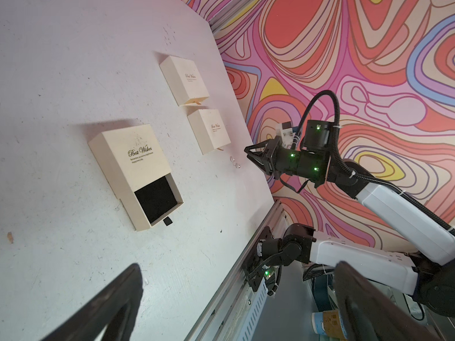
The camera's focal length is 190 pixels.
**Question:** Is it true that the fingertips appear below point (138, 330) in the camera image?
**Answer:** no

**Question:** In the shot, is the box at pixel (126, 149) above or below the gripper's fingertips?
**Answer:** above

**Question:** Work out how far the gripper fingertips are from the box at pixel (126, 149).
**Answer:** 23 cm

